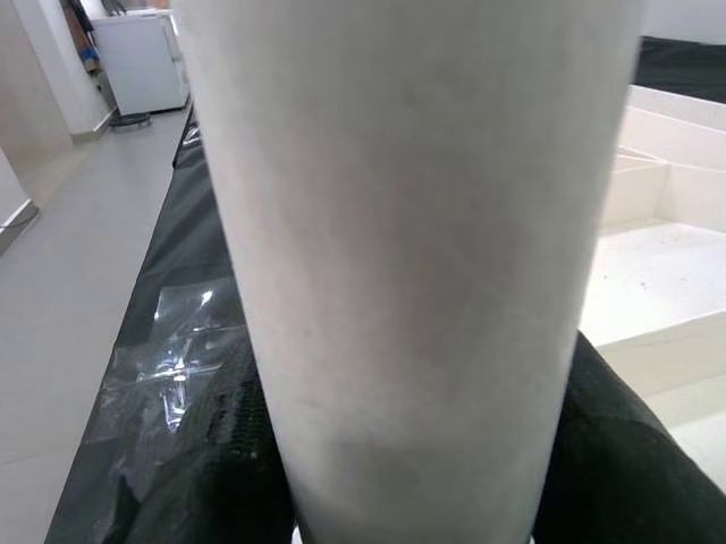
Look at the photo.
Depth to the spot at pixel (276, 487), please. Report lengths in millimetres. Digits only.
61
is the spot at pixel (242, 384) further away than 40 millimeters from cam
yes
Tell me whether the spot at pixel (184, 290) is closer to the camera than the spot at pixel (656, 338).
no
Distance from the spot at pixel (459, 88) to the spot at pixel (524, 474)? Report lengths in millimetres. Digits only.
47
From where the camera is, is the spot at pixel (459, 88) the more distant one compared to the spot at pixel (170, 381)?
no
